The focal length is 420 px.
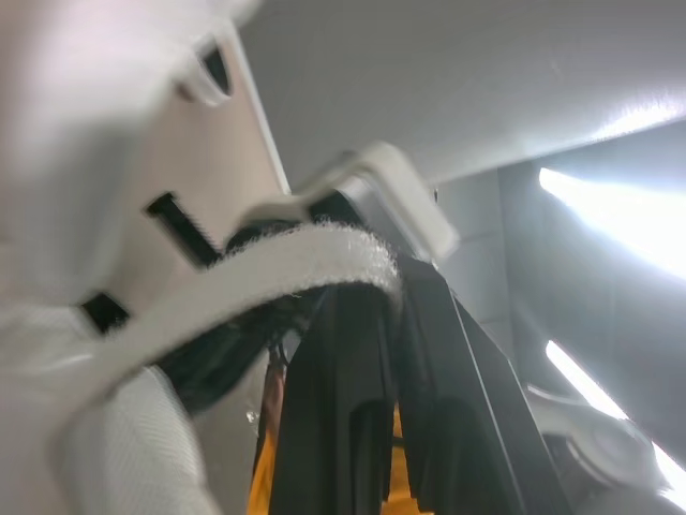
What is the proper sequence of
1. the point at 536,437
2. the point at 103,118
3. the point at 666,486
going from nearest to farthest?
the point at 536,437 → the point at 103,118 → the point at 666,486

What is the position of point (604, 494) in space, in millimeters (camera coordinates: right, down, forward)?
(181, 165, 290)

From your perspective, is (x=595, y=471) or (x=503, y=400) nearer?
(x=503, y=400)

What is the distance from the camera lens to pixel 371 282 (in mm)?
68

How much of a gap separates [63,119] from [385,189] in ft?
0.300

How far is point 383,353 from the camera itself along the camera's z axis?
0.203 feet

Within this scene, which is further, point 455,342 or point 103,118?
point 103,118

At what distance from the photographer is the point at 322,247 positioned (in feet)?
0.227

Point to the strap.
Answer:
[281,270]

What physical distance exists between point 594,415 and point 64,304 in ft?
1.226

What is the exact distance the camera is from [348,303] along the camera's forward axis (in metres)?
0.066

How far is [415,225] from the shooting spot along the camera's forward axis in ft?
0.456

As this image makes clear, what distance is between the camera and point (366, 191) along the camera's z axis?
0.138 metres

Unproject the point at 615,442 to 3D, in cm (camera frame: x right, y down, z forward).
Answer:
(20.4, 13.9, 31.3)

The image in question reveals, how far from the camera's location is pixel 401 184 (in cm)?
13.8

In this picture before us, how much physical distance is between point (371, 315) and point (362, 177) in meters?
0.082

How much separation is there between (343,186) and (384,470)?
0.313ft

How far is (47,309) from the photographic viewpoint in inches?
5.45
